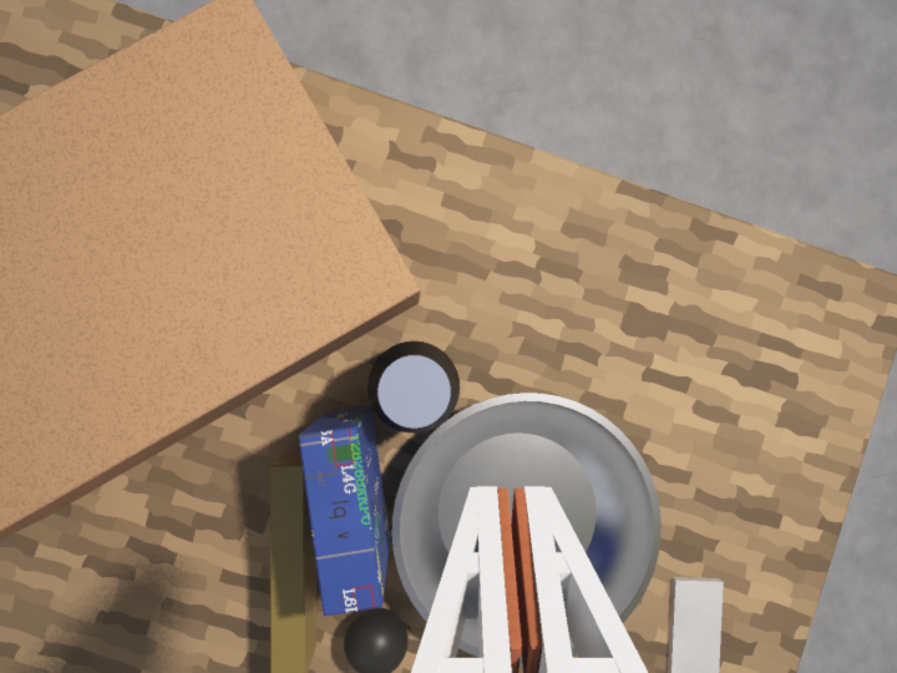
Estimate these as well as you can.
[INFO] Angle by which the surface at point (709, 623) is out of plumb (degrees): 90
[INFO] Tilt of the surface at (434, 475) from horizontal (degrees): 43
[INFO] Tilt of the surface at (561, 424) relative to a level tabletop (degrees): 48
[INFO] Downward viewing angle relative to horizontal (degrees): 87
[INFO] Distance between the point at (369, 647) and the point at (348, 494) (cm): 12
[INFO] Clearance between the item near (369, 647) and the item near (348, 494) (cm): 3
